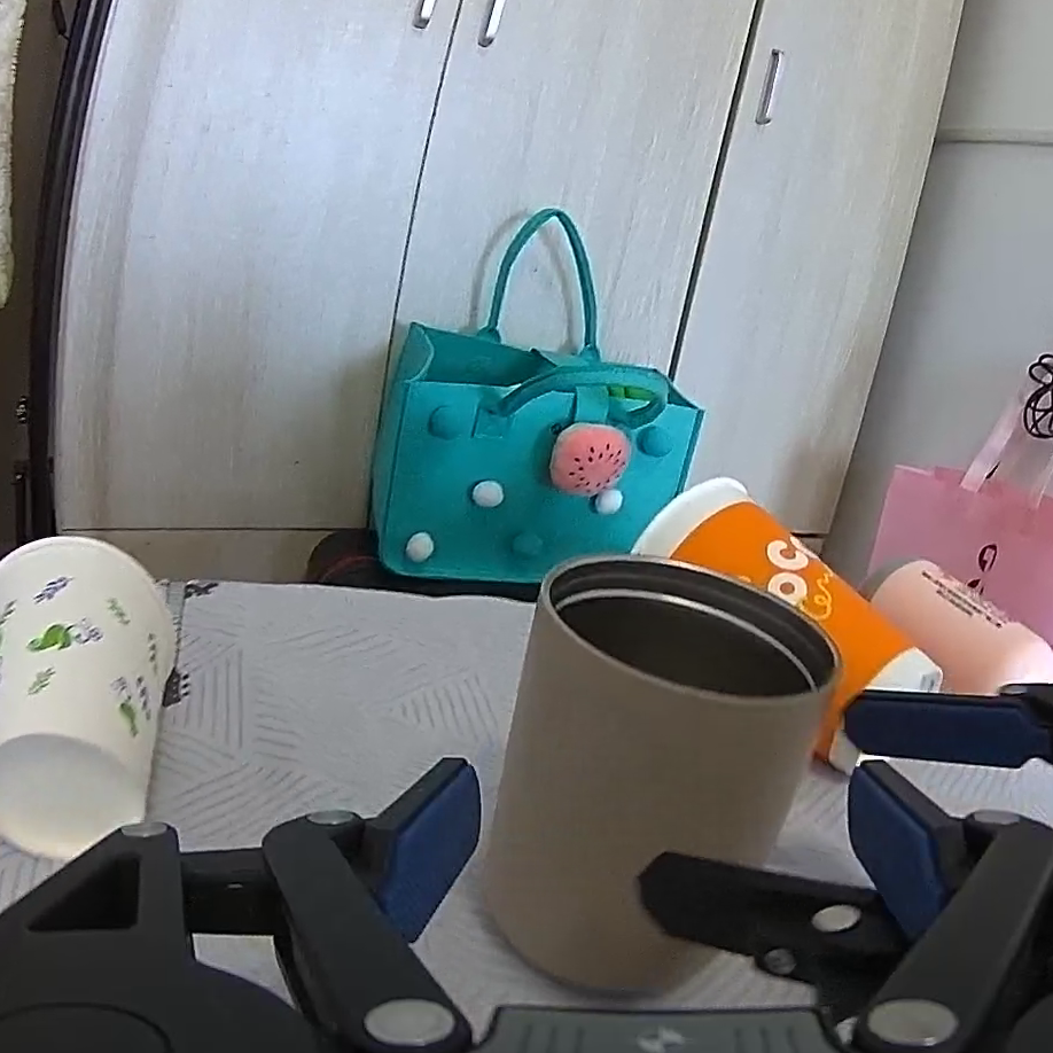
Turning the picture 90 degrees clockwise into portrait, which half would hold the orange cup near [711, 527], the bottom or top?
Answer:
Bottom.
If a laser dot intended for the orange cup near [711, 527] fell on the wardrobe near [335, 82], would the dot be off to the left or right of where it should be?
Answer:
Left.
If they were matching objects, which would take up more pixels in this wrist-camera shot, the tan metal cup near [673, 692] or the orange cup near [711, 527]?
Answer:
The tan metal cup.
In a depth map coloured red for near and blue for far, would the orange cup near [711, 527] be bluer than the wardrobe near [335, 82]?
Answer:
No.
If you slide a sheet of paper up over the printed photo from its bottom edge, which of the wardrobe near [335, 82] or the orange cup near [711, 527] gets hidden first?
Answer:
The orange cup.
